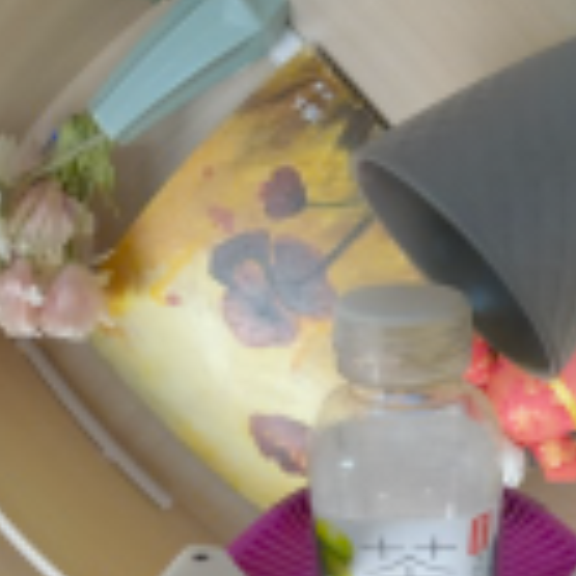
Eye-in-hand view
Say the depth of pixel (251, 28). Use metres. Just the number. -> 0.352
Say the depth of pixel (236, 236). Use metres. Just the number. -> 0.439
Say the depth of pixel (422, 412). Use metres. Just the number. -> 0.101
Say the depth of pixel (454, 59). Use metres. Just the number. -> 0.226
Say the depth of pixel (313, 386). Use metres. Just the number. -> 0.461
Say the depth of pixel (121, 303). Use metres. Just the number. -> 0.484
